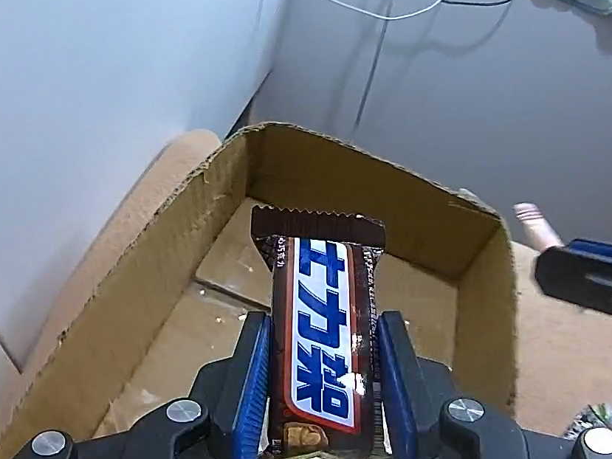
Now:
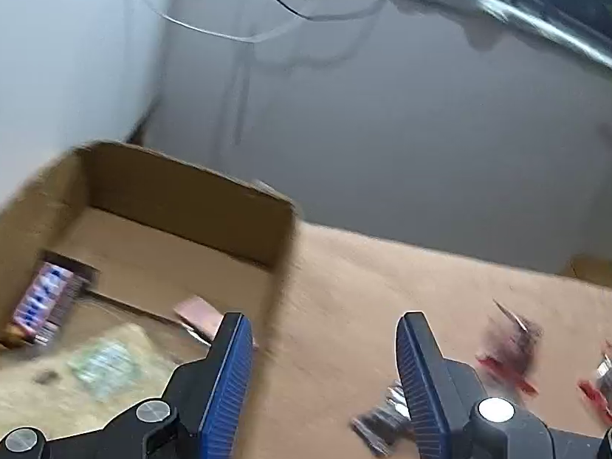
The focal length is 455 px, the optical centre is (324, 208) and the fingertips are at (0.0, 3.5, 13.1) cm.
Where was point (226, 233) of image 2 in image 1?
[413, 241]
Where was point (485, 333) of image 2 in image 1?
out of view
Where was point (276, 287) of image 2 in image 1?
[471, 307]
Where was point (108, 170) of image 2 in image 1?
[276, 156]
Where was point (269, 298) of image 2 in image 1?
[459, 317]
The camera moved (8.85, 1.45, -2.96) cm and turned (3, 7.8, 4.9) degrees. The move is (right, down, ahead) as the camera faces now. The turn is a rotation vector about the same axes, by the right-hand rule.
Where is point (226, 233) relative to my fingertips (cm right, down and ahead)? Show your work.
Same point in image 1: (413, 241)
Lens distortion: small
Corrected for the turn = (413, 241) rotated by (-3, -7.8, -4.9) degrees = (354, 259)
Parallax in x = 354 - 226 = 128 px
Pixels from centre = 354 - 324 = 30 px
Depth = (focal length * move right - pixels from centre * move ahead) / parallax = (455 * 8.85 - 30 * (-2.96)) / 128 = (4026.75 - (-88.8)) / 128 = 4115.55 / 128 = 32.2 cm
Right of the camera: about -7.1 cm
Down from the camera: about 1.8 cm
Offset = (right, down, depth) - fingertips = (-7.1, 1.8, 32.2) - (0.0, 3.5, 13.1) = (-7.1, -1.7, 19.1) cm
Between the fingers? no
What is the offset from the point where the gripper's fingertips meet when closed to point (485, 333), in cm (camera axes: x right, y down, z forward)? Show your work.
Same point in image 1: out of view, so can't triangulate
Depth: about 34.6 cm
Right of the camera: about 13.1 cm
Down from the camera: about 10.2 cm
Offset = (right, down, depth) - fingertips = (13.1, 10.2, 34.6) - (0.0, 3.5, 13.1) = (13.1, 6.7, 21.5) cm
Between the fingers? no
